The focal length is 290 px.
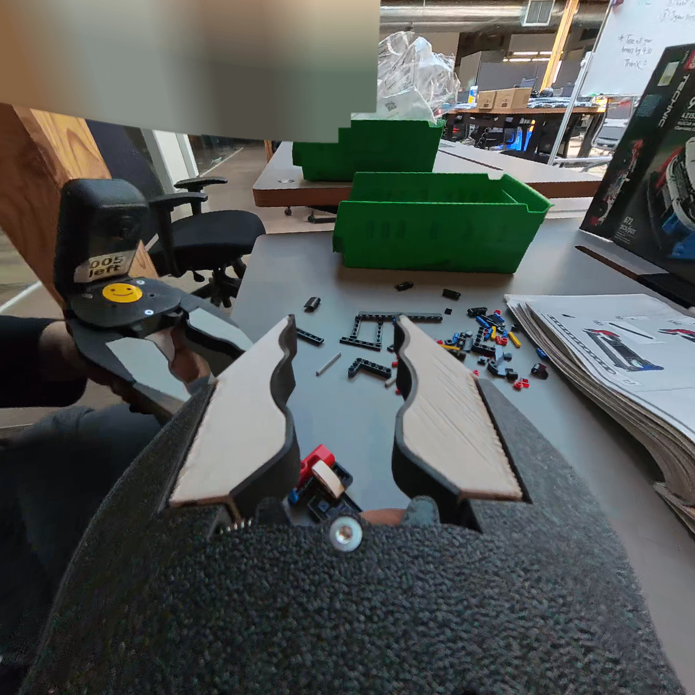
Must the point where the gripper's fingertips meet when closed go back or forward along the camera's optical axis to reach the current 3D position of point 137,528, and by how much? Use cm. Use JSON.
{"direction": "back", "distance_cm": 9.7}

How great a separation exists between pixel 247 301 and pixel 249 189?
13.813 feet

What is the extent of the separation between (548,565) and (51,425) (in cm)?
42.7

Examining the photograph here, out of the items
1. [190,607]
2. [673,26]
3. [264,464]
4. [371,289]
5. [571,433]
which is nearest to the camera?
[190,607]

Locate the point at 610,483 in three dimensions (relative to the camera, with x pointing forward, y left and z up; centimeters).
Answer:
(20.7, -18.6, -9.7)

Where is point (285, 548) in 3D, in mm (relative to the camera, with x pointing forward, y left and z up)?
(49, 11, -34)

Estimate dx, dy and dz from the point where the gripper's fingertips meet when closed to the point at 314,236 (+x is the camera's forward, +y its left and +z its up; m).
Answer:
(0.437, 0.067, 0.210)

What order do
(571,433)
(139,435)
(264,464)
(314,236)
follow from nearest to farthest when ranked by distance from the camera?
(264,464), (571,433), (139,435), (314,236)

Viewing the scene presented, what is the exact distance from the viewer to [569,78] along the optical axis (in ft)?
14.820

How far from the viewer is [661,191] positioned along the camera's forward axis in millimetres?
452

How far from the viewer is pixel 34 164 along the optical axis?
0.546 metres

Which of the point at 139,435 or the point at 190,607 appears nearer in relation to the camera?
the point at 190,607

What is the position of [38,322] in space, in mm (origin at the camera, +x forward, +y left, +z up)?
(255, 271, 22)

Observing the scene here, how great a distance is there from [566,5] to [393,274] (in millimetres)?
7407

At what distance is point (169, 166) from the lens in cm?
384.8

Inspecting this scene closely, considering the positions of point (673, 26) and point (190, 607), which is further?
point (673, 26)

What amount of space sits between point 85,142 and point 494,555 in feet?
3.154

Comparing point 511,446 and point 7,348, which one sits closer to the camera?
point 511,446

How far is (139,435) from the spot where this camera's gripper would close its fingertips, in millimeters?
290

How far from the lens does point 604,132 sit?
371.4 cm

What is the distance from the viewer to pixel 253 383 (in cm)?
9.1

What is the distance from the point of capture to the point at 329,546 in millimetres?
50

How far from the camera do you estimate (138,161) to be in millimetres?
1235

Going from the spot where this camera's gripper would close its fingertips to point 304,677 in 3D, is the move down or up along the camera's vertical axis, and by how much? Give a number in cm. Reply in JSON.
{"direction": "down", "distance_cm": 5.6}

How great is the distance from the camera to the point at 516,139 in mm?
3421

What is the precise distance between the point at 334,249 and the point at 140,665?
45.9 cm
